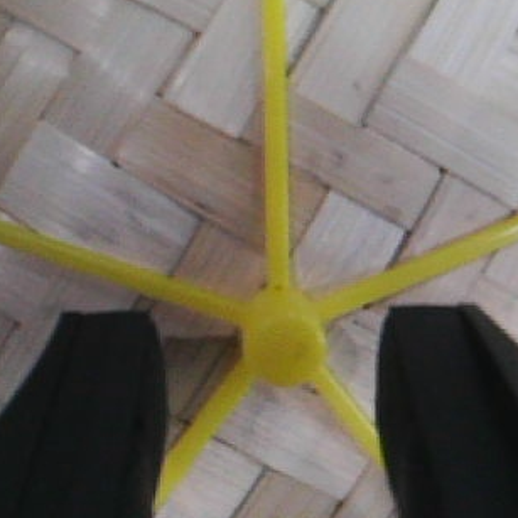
The woven bamboo lid gets reached by a sideways scan starting at the image centre if the scan goes which way, right or left?
Left.

For a person standing where the camera is and facing the same way, which hand, left or right, is nearer to the woven bamboo lid?
Left.

